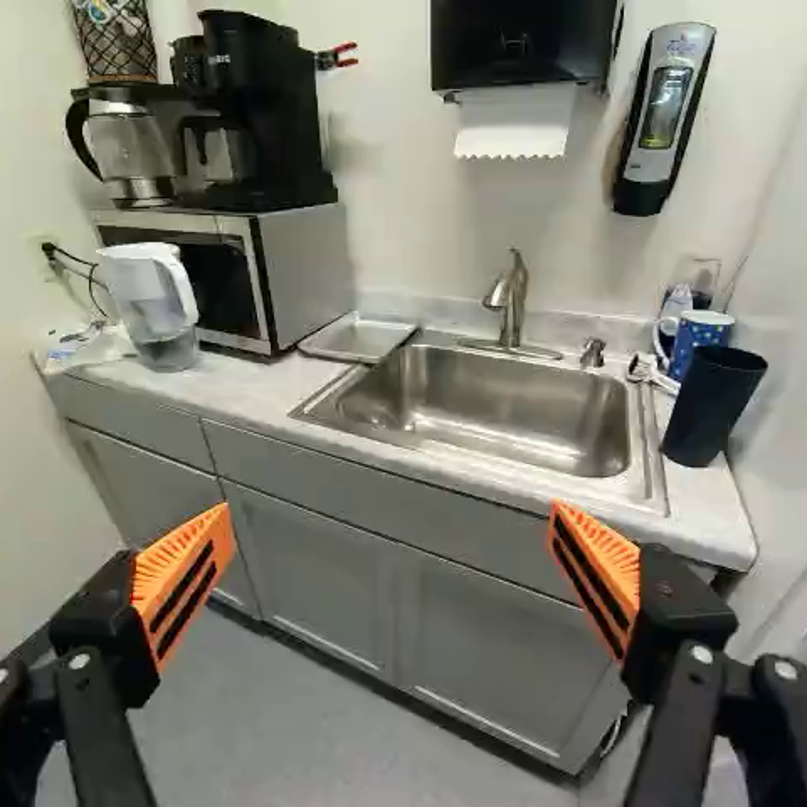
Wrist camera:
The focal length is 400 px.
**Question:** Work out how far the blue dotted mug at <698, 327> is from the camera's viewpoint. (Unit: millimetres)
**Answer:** 728 mm

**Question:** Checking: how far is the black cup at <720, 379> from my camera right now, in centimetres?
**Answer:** 51.4 cm

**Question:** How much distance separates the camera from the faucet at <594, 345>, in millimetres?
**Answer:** 884 mm

